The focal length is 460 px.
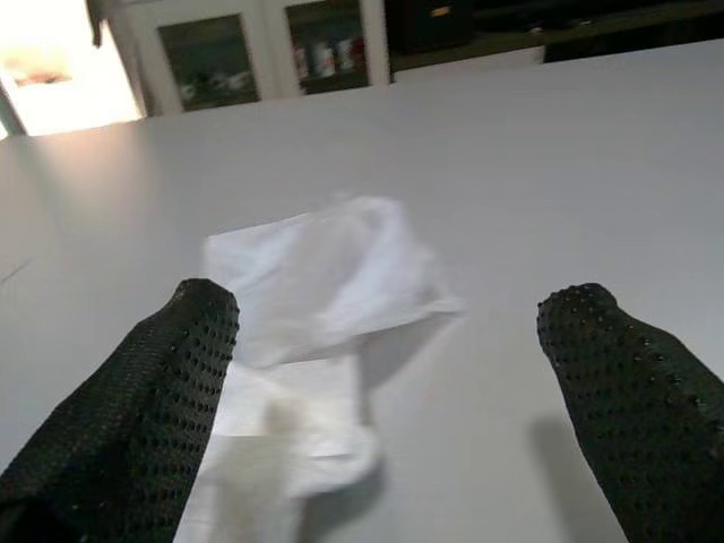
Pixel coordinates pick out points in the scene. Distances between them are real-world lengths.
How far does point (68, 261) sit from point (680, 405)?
31.4cm

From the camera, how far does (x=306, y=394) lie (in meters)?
0.158

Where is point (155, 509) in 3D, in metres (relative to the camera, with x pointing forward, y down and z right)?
(0.066, 0.035, -0.030)

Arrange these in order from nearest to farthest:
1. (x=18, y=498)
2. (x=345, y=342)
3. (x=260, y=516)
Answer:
1. (x=18, y=498)
2. (x=260, y=516)
3. (x=345, y=342)

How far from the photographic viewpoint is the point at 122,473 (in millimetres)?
59

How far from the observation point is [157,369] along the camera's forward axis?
0.066 meters

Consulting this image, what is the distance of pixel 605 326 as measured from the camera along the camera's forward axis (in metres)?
0.080

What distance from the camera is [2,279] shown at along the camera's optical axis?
0.898 ft

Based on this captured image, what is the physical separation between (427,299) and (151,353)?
0.140 m

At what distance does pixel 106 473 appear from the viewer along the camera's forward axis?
0.057m

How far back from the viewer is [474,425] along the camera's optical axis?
0.143 m

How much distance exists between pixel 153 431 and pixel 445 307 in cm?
14.2

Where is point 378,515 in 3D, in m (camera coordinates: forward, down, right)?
(0.123, 0.067, 0.004)

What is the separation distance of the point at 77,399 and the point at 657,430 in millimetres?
83

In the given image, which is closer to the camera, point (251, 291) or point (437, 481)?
point (437, 481)

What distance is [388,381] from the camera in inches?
6.28

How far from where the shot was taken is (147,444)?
0.062 metres

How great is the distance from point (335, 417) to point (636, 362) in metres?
0.100

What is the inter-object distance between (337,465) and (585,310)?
8.7 cm

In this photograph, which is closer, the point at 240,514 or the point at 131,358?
the point at 131,358

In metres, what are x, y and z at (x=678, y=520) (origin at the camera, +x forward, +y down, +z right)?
(0.064, 0.036, 0.044)

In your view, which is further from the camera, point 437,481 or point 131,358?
point 437,481

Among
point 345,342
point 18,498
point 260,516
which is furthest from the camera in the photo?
point 345,342
